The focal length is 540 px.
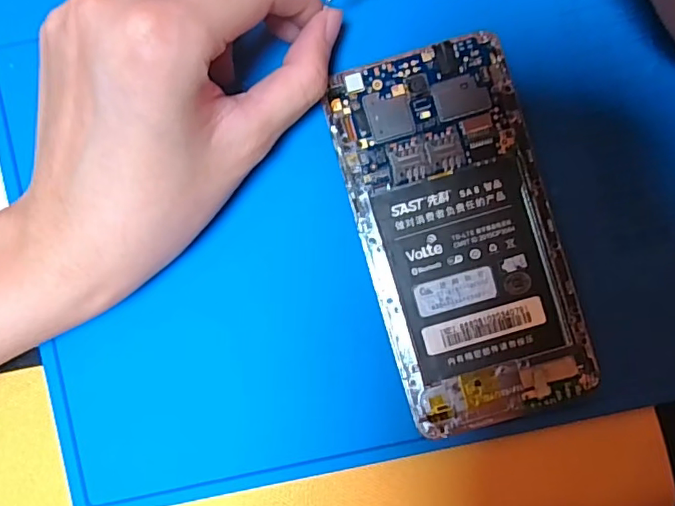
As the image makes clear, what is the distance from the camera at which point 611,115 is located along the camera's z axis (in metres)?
0.204

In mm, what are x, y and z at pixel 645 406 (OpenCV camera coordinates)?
(119, 59, 200)

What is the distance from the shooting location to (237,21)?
15.8cm

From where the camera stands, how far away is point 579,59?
0.205 m

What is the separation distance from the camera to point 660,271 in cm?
20.1

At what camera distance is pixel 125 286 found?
18.5 centimetres

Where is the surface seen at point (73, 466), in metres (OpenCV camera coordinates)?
(-0.102, 0.083, 0.209)

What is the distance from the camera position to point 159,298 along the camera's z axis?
0.212 meters

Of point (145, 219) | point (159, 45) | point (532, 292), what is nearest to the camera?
point (159, 45)

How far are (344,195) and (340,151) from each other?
16 mm

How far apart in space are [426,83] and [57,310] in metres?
0.150

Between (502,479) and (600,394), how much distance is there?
0.050 meters

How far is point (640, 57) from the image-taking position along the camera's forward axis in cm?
20.2

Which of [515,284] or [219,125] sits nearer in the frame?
[219,125]

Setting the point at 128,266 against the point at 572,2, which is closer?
the point at 128,266

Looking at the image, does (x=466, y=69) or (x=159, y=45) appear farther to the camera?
(x=466, y=69)

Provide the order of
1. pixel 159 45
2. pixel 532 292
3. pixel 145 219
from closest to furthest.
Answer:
pixel 159 45 < pixel 145 219 < pixel 532 292

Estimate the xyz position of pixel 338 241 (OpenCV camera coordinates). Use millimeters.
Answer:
(0, -4, 207)

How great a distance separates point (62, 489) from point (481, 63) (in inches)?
9.04

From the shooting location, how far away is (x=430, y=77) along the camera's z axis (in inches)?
7.87

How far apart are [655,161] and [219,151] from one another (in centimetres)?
16.3

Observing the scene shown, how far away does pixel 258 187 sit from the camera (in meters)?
0.210

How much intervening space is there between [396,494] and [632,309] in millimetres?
116
